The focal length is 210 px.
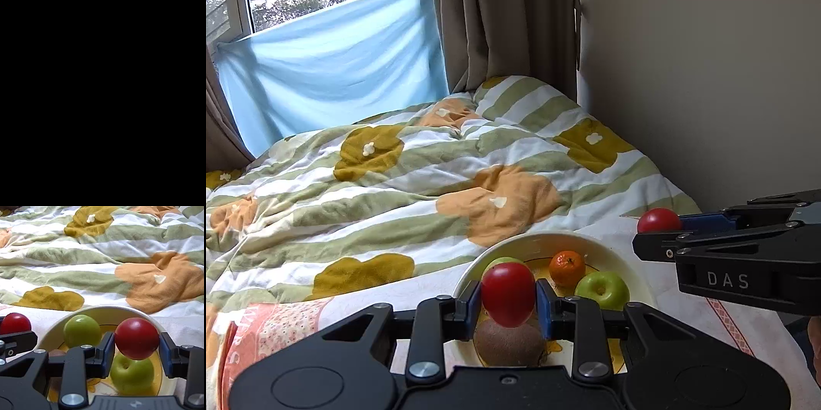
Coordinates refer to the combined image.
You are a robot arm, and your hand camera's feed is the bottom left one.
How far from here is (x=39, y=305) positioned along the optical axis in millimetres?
691

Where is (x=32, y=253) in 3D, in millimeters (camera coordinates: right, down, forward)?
(-298, -223, 861)

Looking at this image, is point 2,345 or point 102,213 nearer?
point 2,345

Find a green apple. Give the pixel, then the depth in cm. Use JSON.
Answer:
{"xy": [132, 375], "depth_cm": 22.7}

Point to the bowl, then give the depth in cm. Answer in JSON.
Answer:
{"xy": [51, 336], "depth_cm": 31.9}

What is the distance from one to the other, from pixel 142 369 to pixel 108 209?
32.44 inches

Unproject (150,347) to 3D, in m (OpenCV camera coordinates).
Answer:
(0.031, 0.026, 0.135)

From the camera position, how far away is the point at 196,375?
7.1cm

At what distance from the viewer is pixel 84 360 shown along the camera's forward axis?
0.092 m

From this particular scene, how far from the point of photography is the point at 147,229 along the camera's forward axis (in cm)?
74.3

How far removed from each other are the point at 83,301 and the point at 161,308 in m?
0.227

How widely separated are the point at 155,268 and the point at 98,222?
0.364m

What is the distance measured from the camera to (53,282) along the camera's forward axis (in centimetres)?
74.4

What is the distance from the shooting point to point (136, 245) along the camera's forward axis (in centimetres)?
73.5

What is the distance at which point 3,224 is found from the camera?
1.168 m

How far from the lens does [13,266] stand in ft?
2.894

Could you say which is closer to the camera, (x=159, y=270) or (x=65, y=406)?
(x=65, y=406)

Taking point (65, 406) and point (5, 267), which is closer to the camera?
point (65, 406)

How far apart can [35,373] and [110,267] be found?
64.6 centimetres
